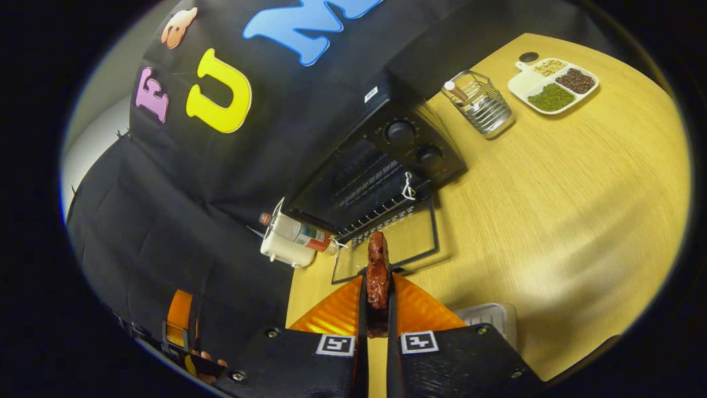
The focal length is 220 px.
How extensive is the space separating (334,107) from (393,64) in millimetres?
230

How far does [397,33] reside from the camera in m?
0.368

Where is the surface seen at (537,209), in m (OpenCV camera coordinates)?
(0.217, 0.018, 0.181)

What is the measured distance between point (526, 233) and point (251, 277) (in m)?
1.399

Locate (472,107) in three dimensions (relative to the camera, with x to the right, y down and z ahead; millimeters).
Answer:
(189, -165, 269)

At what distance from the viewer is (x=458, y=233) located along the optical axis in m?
0.274

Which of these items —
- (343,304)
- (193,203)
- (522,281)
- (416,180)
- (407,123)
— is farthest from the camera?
(193,203)

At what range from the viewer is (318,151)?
0.371 metres

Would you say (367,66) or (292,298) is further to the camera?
(292,298)

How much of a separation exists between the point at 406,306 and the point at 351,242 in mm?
380

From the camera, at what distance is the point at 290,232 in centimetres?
48.8

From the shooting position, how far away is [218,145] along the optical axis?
0.732 meters

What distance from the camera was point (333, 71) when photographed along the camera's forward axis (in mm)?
491

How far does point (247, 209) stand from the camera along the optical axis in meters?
0.958

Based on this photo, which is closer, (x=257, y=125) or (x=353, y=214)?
(x=353, y=214)

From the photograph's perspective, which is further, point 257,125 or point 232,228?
point 232,228

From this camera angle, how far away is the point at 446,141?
27.7 cm

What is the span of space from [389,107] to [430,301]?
23.9cm

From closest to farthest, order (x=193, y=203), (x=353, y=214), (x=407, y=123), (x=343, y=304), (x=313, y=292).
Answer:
(x=343, y=304), (x=407, y=123), (x=353, y=214), (x=313, y=292), (x=193, y=203)

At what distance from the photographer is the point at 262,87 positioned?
53.7cm

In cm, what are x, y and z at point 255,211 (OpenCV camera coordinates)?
(-48.5, 7.2, 96.6)

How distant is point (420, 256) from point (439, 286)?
5.8 centimetres

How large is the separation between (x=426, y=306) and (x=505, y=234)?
0.189m
